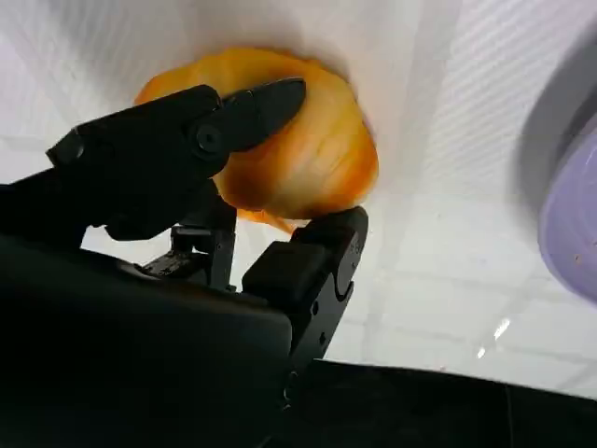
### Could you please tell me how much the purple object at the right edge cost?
I'm sorry, but the price of the purple object can't be told from the photo.

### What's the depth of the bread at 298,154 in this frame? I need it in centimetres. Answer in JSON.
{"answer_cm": 12.4}

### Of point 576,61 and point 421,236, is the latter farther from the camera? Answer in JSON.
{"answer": true}

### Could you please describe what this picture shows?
The picture shows a black robotic gripper at a golden-orange, bread-like item on a white surface, with part of a round purple object at the right edge.

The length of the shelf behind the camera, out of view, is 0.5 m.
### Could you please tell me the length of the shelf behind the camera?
The shelf behind the camera is 0.5 m long.

